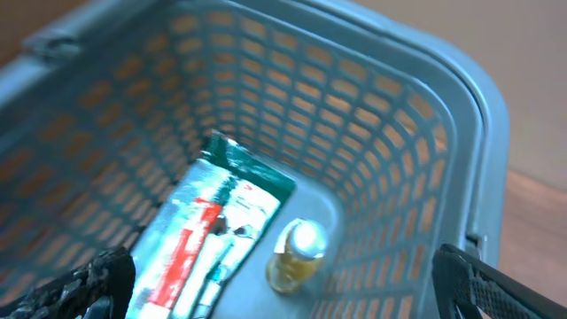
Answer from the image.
Along the approach direction, how far must the gripper still advance to reach the small bottle?
Answer: 0.107m.
Determine whether the flat packet is within 0.13m of the end-effector fingertips.
Answer: No.
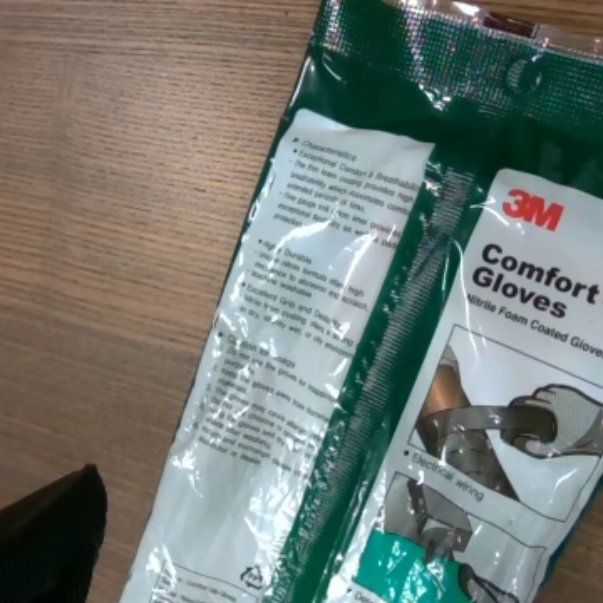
Along the approach direction, how far must the gripper still advance to reach the pack at x=372, y=561?
Answer: 0.044m.
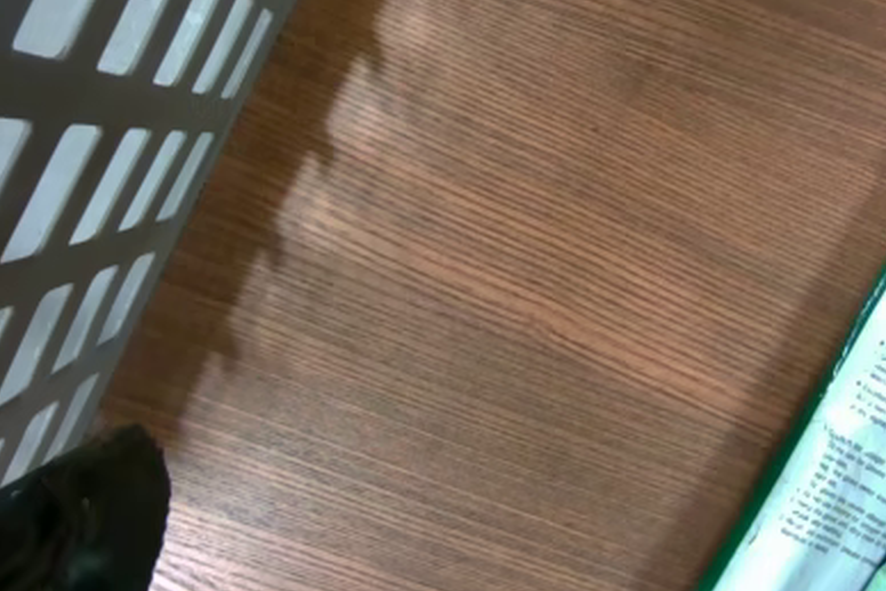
Along the approach direction, how far must the gripper still advance to reach the grey basket at x=28, y=87?
Answer: 0.034m.
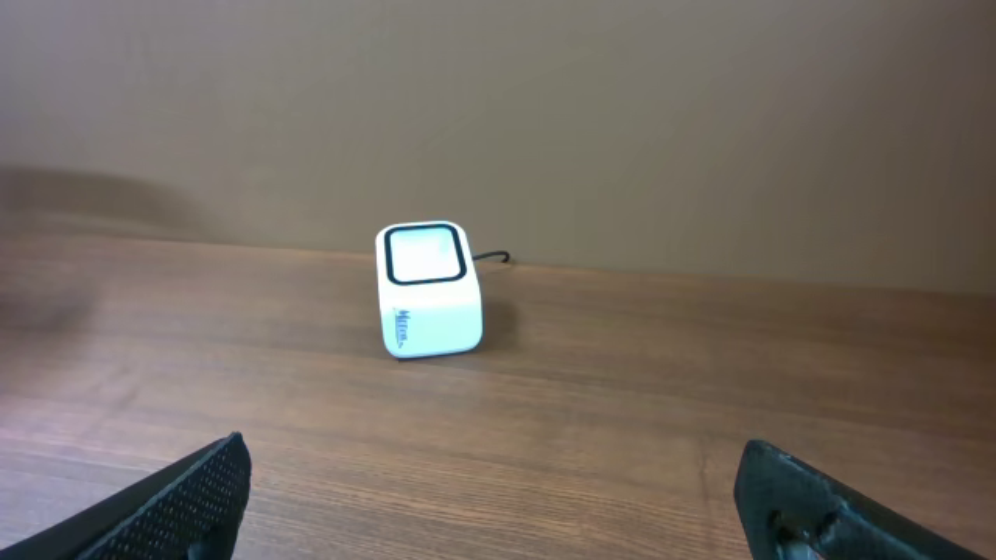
Along the approach direction, how far must the gripper still advance to reach the scanner?
Answer: 0.327m.
